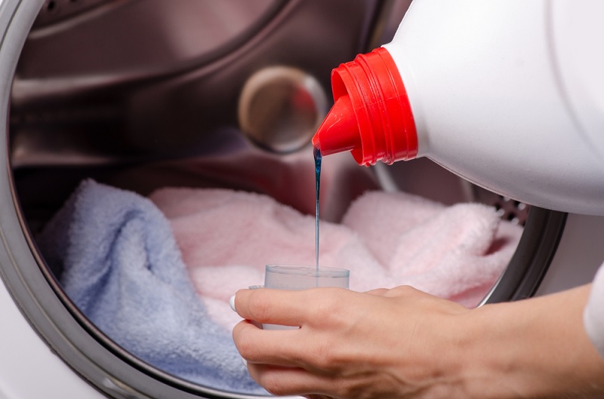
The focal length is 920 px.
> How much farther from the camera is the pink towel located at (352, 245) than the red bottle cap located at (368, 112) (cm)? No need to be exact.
18 cm
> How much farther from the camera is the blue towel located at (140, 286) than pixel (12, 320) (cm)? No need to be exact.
8 cm
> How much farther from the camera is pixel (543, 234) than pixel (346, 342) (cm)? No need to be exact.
11 cm
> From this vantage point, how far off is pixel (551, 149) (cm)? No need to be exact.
46 cm
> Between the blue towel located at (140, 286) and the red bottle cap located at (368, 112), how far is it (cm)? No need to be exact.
20 cm
